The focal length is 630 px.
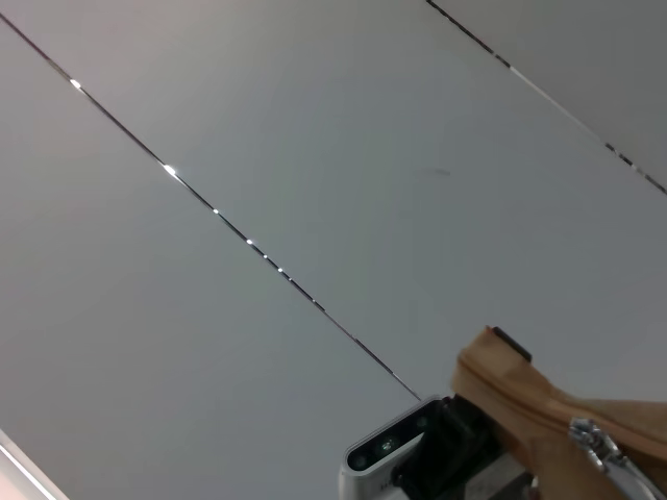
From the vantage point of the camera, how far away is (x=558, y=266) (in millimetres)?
818

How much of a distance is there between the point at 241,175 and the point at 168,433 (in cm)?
34.9

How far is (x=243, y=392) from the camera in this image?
818 millimetres

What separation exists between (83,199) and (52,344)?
0.634 ft

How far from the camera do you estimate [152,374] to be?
82.2 cm

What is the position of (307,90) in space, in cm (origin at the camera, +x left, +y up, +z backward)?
(4.4, 21.9, -85.5)

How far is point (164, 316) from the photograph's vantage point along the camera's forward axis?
2.717 feet

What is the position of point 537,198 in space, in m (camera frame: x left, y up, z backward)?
(-0.257, 0.069, -0.828)

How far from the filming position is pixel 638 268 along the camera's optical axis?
814 mm

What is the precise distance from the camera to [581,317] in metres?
0.81

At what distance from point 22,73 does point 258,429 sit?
1.893 feet

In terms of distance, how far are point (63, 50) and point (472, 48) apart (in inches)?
21.89

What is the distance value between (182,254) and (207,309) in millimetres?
81

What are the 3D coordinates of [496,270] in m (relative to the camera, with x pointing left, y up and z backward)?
(-0.203, -0.025, -0.821)

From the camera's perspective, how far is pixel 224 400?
2.682 feet

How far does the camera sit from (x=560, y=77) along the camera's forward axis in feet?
2.67

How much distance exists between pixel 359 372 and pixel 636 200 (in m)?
0.42

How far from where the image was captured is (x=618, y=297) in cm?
81.2
